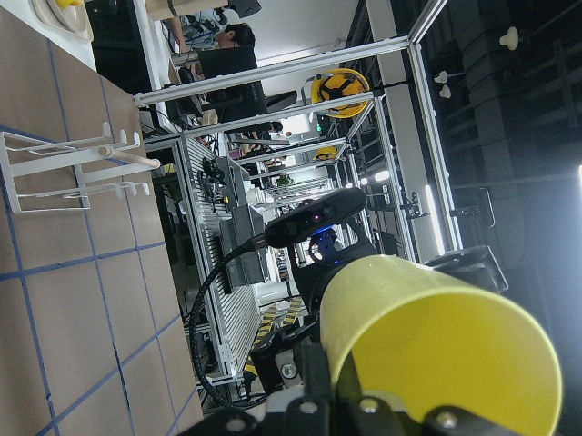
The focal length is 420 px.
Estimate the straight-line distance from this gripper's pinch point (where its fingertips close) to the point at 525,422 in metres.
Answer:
0.080

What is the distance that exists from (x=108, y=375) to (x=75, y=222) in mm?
317

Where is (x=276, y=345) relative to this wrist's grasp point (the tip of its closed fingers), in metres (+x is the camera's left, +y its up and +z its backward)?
(0.022, -0.016, -0.084)

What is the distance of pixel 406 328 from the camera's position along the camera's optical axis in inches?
8.05

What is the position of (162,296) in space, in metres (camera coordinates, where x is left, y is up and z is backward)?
(0.392, -0.235, -1.244)

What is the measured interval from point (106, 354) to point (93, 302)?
11.3 cm

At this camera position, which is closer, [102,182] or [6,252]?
[6,252]

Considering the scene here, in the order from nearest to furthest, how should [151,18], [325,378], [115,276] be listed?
[325,378] → [115,276] → [151,18]

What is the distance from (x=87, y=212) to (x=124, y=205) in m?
0.201

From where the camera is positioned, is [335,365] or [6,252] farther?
[6,252]

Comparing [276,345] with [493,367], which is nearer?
[493,367]

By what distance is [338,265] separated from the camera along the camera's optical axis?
1.019 ft

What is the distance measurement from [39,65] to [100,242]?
379mm

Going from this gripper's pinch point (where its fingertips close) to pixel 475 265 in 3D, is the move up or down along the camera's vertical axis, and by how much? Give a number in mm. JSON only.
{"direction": "up", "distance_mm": 31}

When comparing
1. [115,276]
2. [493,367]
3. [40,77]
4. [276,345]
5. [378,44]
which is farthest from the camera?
[378,44]

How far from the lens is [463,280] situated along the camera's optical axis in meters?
0.238

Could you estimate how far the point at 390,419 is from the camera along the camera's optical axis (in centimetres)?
10.8

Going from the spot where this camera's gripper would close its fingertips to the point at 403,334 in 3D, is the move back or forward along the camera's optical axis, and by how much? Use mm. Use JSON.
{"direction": "forward", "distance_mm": 44}

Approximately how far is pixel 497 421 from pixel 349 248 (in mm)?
164

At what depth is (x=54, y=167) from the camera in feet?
2.345

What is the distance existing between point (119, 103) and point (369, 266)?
120.7 cm

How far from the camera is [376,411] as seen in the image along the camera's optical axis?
0.111m

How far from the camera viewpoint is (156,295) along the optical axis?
120.4 centimetres

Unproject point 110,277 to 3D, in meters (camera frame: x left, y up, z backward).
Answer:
(0.416, -0.136, -0.947)

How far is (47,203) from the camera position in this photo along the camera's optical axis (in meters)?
0.763

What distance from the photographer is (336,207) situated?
1.049 ft

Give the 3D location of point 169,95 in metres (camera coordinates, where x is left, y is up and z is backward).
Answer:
(0.402, 0.390, -1.349)
